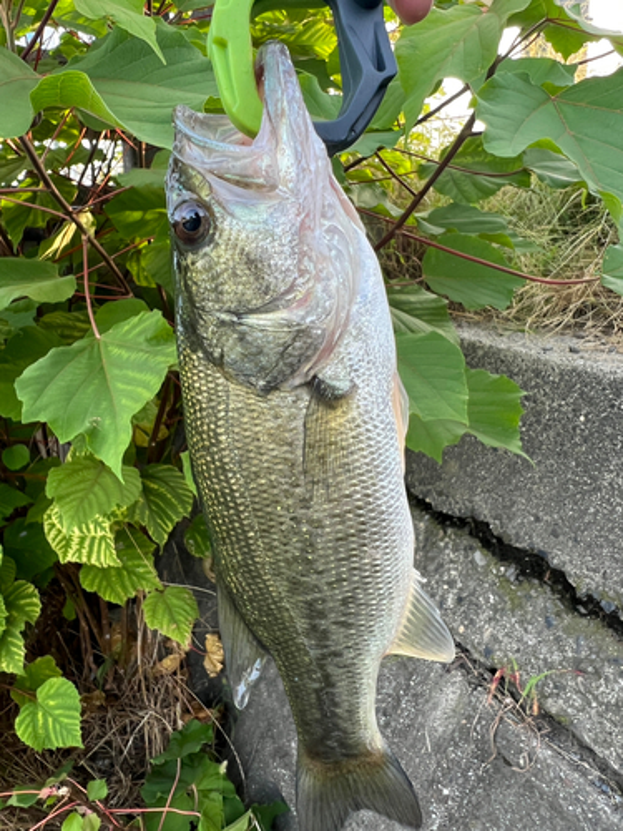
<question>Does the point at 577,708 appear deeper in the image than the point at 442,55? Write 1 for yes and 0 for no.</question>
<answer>1</answer>
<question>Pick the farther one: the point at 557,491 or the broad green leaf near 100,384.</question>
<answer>the point at 557,491</answer>
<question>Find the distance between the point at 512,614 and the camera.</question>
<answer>58.5cm</answer>
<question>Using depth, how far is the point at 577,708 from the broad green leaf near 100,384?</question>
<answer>35.2cm</answer>
